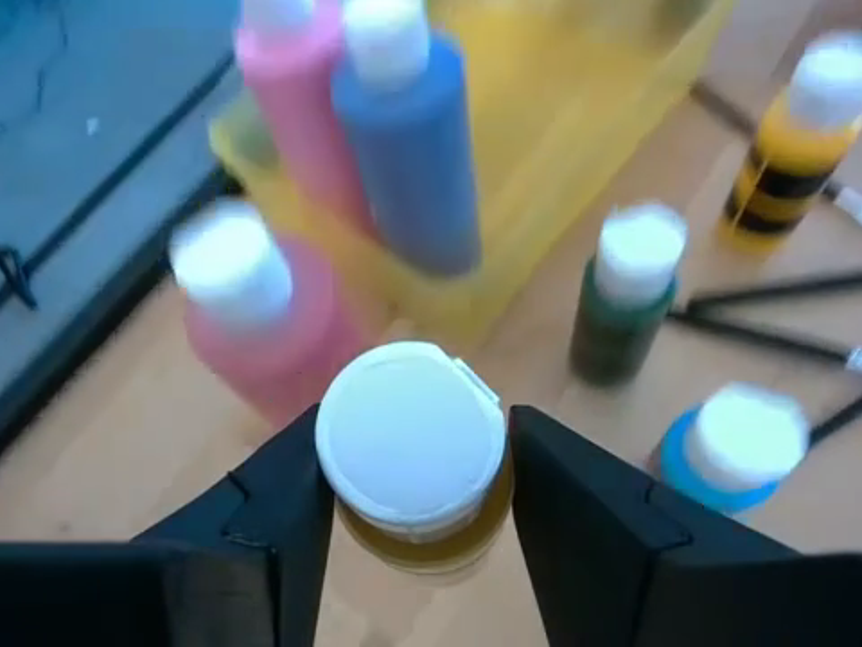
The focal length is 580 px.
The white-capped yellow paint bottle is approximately 3 cm in width.
